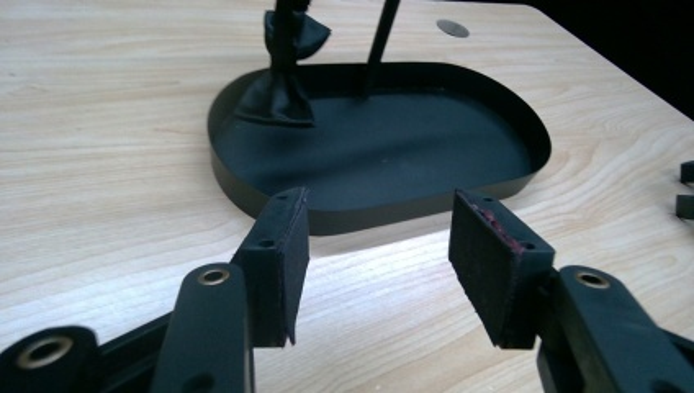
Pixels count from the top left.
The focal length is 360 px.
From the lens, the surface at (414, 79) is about 0.363 m away.
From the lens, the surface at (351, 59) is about 0.387 m away.
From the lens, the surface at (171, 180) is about 0.239 m away.
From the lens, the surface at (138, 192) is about 0.228 m away.
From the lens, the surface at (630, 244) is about 0.299 m away.
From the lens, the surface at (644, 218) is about 0.325 m away.
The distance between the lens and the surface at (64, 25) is 0.316 m.
